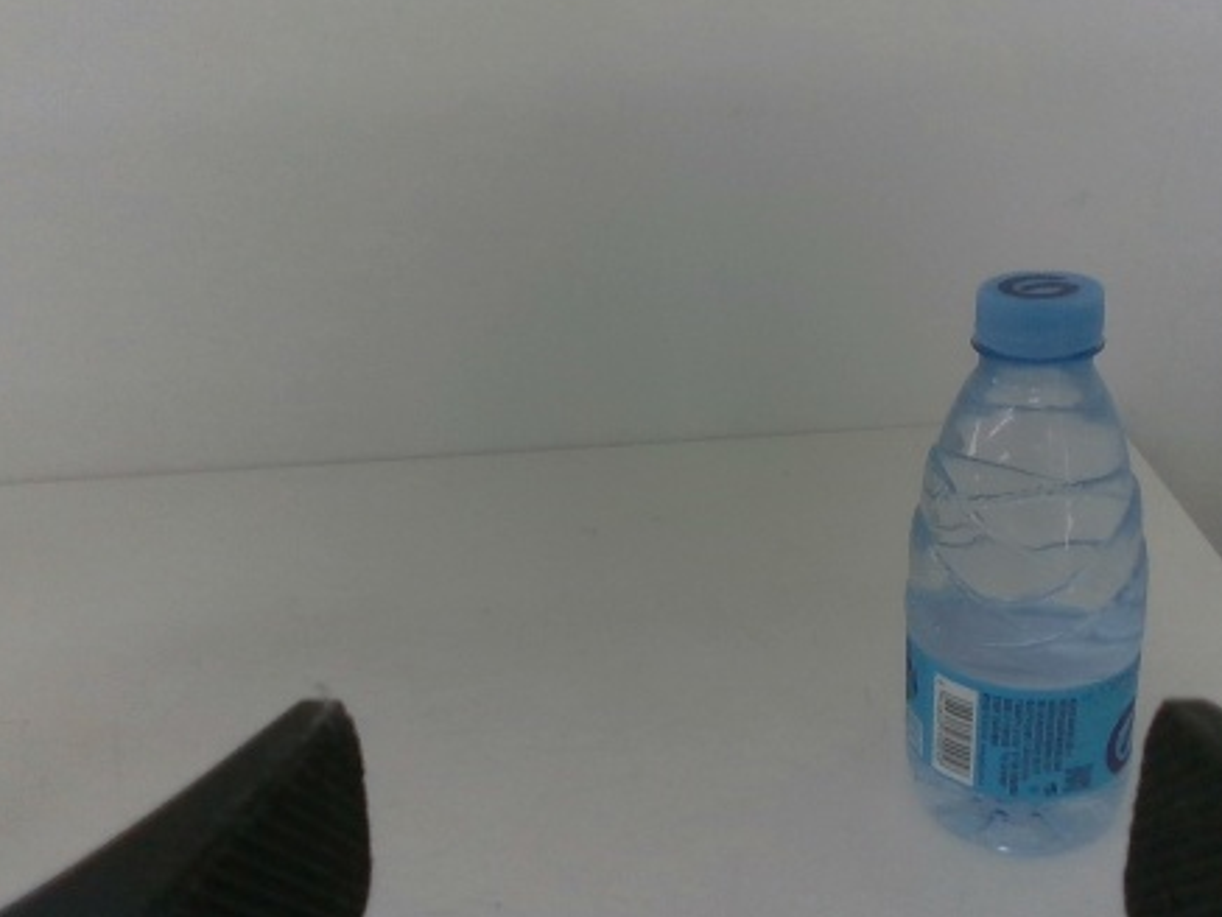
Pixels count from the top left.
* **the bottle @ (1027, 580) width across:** 62 mm
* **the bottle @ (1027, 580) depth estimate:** 336 mm
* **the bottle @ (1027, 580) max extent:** 165 mm
